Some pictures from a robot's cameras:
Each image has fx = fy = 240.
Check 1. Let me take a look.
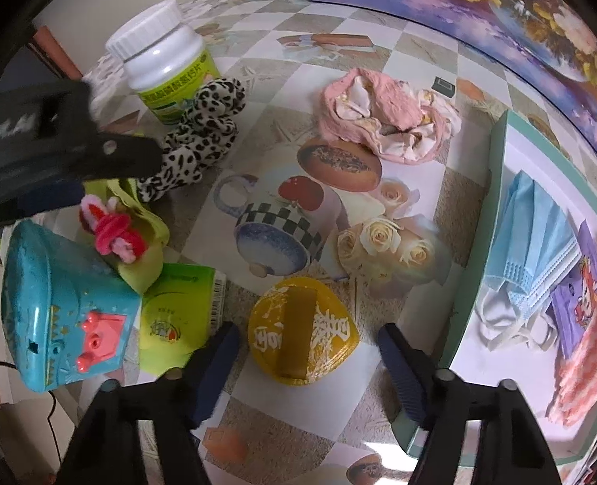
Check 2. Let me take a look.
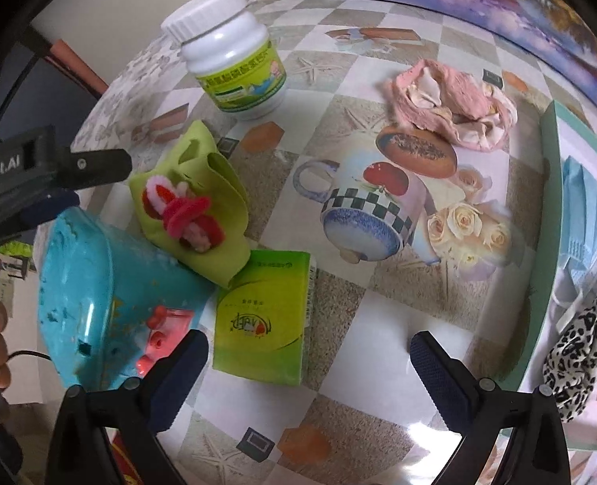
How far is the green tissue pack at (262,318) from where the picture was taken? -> 104 millimetres
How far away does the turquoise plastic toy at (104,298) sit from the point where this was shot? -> 63 millimetres
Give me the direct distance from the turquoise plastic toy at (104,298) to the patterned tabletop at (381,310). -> 121 millimetres
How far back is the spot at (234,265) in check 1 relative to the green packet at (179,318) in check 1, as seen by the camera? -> 28 millimetres
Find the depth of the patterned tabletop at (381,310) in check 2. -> 113 millimetres
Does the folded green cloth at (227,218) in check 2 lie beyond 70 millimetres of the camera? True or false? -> true
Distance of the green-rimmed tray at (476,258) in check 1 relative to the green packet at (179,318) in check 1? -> 153 millimetres
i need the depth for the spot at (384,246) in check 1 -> 125 millimetres
